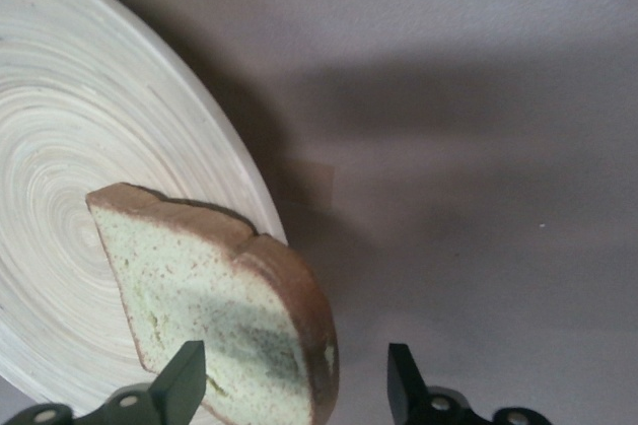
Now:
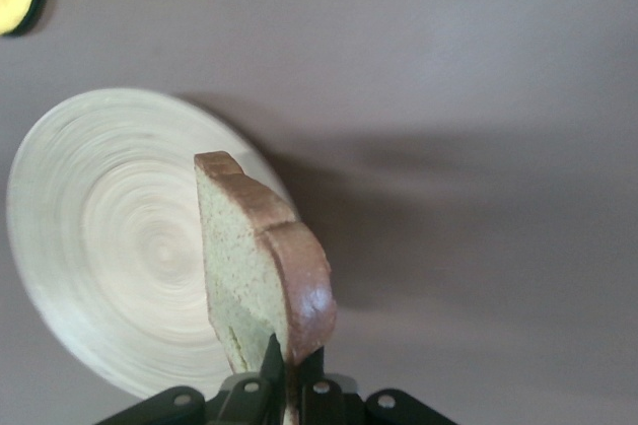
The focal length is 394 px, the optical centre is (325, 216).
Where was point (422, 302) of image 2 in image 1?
[500, 291]
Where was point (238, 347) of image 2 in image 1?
moved
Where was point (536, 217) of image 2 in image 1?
out of view
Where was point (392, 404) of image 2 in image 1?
on the gripper
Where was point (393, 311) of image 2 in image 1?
[447, 308]
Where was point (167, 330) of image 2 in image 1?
[116, 343]
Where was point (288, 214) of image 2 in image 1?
moved
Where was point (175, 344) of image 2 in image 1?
[130, 363]
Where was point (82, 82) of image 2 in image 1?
out of view
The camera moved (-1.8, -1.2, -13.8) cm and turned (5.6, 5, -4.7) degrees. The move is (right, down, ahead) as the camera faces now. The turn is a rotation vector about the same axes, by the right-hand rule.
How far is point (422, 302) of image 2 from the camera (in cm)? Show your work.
In image 1: (500, 291)
Lens distortion: small
Without the rotation = (500, 291) rotated by (-5.6, -5, 4.7) degrees = (456, 341)
Disparity in y = 341 - 302 = 39 px
Pixels from centre = 341 - 216 = 125 px
Depth = (focal length * move down - pixels from centre * move ahead) / disparity = (394 * (-1.2) - 125 * (-13.8)) / 39 = (-472.8 - (-1725)) / 39 = 1252.2 / 39 = 32.1 cm
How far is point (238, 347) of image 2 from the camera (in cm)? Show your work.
In image 1: it moved, so can't triangulate
Estimated depth ~ 19.2 cm
